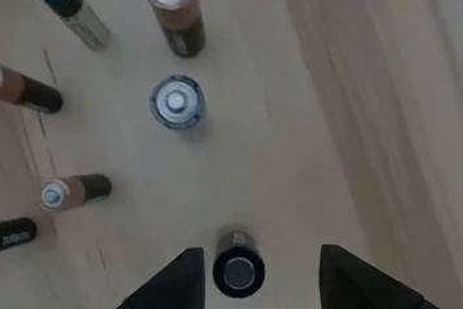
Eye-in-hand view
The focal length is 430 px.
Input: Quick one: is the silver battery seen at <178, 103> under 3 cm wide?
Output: Yes
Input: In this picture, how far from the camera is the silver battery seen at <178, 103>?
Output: 110 mm
